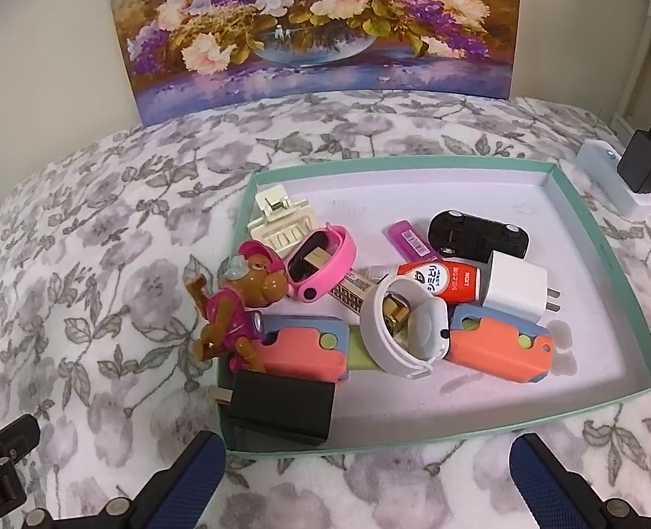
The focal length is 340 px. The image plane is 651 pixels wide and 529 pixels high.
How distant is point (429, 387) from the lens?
7.59 inches

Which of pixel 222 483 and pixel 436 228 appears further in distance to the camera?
pixel 436 228

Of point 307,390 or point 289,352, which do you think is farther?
point 289,352

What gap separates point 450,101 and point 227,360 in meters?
0.434

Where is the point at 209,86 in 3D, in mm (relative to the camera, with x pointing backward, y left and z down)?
(-473, 186, -289)

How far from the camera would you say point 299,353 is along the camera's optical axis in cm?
19.7

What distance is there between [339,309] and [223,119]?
0.374 metres

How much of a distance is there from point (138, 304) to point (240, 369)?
14.8cm

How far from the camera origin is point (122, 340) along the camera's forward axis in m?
0.251

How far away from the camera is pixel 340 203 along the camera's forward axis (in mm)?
302

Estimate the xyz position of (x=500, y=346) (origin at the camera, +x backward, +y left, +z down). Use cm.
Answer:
(-18.0, -10.4, 4.6)

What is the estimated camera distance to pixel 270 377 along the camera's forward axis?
0.165 metres

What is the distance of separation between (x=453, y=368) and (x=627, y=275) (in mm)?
207

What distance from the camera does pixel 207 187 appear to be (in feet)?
1.161

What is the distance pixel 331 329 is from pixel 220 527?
0.472 feet

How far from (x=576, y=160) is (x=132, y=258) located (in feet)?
1.681

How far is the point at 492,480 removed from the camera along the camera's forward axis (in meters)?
0.152

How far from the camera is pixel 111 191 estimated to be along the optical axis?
40.5 cm

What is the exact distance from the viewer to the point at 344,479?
0.551 feet

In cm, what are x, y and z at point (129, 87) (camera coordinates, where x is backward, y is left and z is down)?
(-50.1, 36.6, -34.6)

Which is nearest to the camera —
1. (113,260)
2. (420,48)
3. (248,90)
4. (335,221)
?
(335,221)

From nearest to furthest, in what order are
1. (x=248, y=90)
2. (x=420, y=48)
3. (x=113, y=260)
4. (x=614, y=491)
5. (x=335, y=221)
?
(x=614, y=491) < (x=335, y=221) < (x=113, y=260) < (x=420, y=48) < (x=248, y=90)

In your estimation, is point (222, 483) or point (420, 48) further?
point (420, 48)
